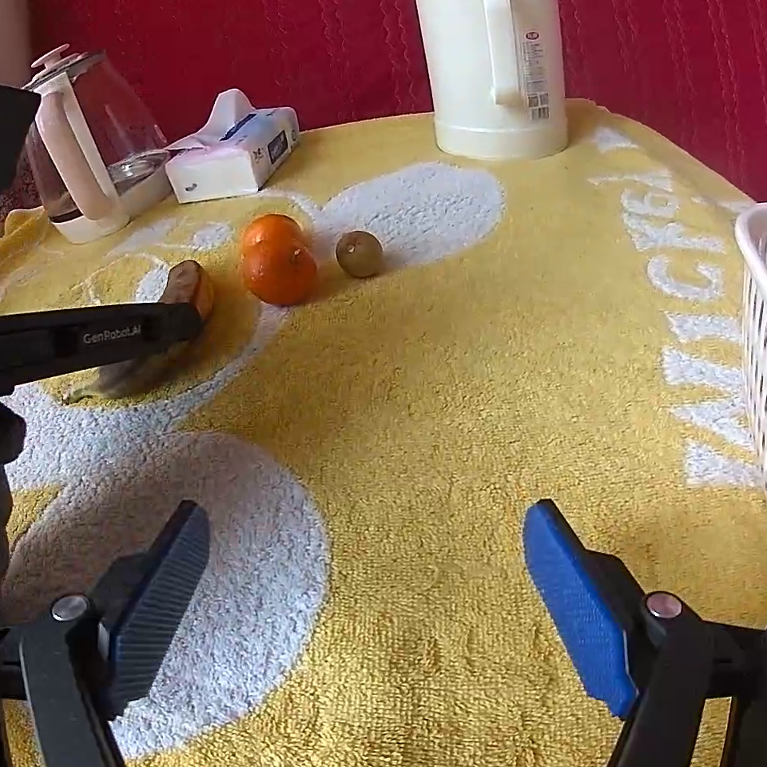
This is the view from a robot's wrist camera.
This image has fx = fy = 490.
The small brown fruit at (x=360, y=254) lies at a distance from the orange at (x=280, y=272) of about 0.045 meters.
The span of the orange at (x=280, y=272) from edge to edge is 0.041 meters.
The distance from the camera to the orange at (x=280, y=272) is 0.249 meters.
